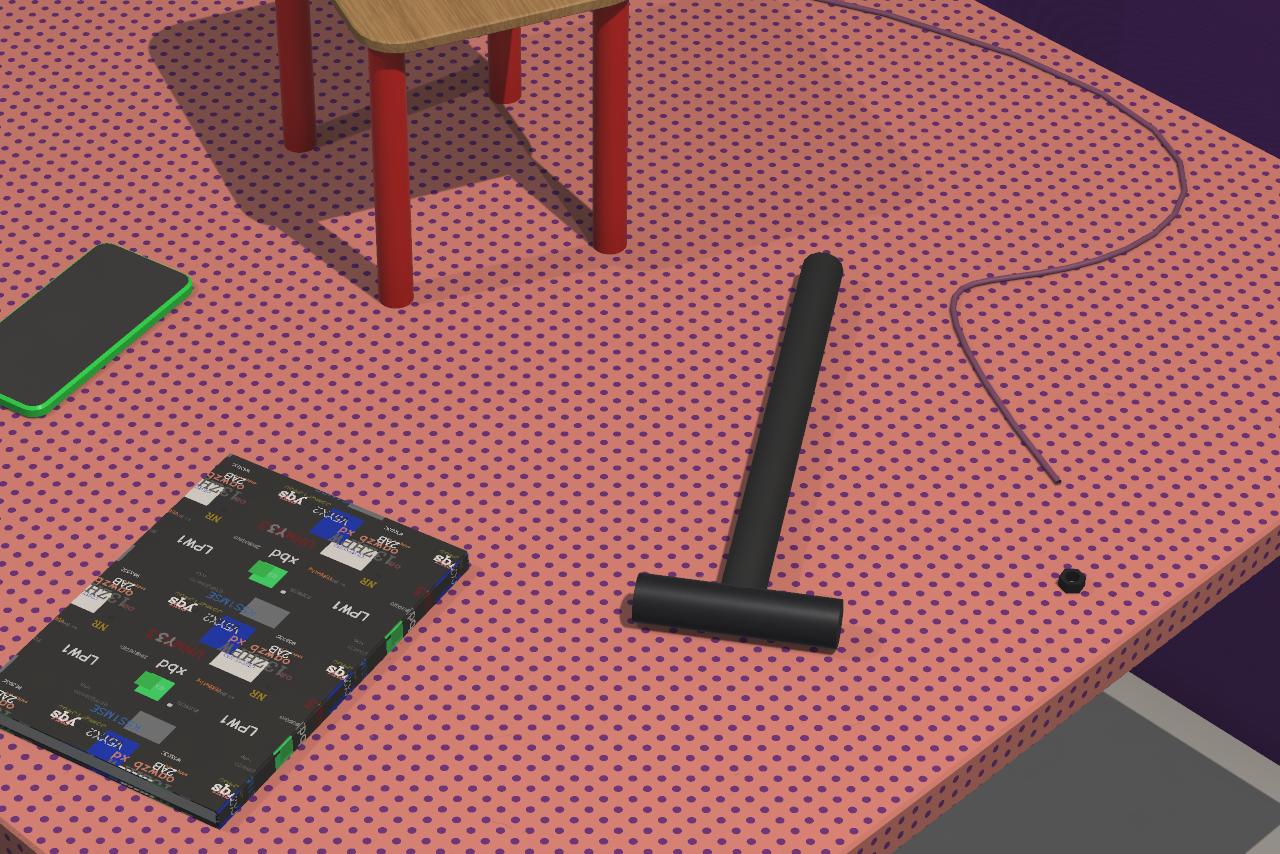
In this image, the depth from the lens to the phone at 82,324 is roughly 2.3m.
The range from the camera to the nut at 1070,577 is 2.1m.
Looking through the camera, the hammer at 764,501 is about 2.1m away.
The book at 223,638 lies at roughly 2.0m from the camera.
